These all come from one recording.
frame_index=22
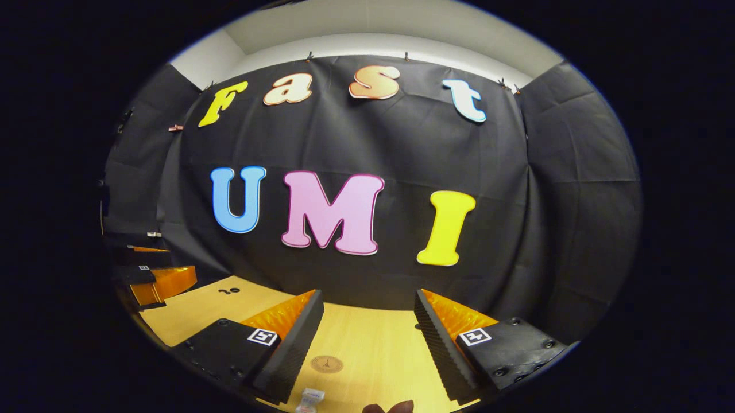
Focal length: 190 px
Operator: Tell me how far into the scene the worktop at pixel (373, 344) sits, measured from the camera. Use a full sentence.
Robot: The worktop at pixel (373, 344) has a depth from the camera of 48.1 centimetres.
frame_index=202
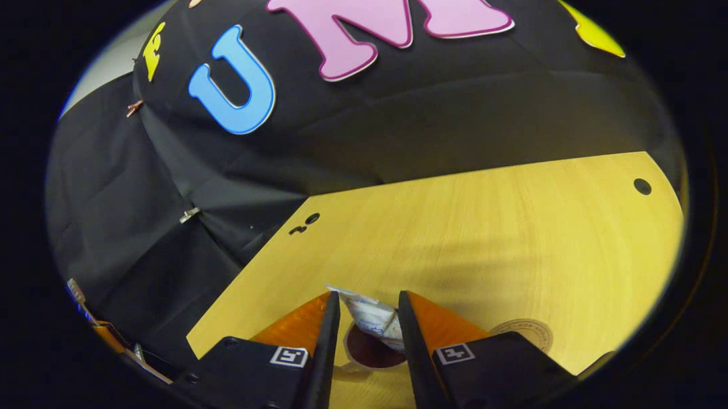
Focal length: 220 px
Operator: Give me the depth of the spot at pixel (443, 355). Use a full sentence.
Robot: The camera's distance to the spot at pixel (443, 355) comes out to 6.3 centimetres.
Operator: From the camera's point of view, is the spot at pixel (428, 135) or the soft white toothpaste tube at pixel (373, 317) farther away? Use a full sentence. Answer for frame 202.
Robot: Between the soft white toothpaste tube at pixel (373, 317) and the spot at pixel (428, 135), the object deeper in the scene is the spot at pixel (428, 135).
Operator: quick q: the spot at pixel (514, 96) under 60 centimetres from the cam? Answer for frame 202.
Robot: yes
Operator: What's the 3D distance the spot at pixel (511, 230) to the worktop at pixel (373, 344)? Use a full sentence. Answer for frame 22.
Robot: Measured in 3D, the distance from the spot at pixel (511, 230) to the worktop at pixel (373, 344) is 77.3 centimetres.
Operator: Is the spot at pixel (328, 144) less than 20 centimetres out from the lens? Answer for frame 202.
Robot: no
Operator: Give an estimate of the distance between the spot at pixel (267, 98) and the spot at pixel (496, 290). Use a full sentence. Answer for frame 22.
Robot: Going straight from the spot at pixel (267, 98) to the spot at pixel (496, 290) covers 153.0 centimetres.
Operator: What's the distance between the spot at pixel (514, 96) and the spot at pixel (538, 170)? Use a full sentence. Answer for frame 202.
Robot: The actual distance between the spot at pixel (514, 96) and the spot at pixel (538, 170) is close to 20.3 centimetres.
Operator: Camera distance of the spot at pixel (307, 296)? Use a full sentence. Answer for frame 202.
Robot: The camera sees the spot at pixel (307, 296) at a depth of 39.2 centimetres.
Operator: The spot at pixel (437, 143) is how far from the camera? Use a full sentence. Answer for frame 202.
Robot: The spot at pixel (437, 143) has a depth from the camera of 45.4 centimetres.
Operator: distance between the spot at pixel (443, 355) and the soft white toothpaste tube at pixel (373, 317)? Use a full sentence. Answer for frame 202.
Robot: The distance from the spot at pixel (443, 355) to the soft white toothpaste tube at pixel (373, 317) is 10.6 centimetres.
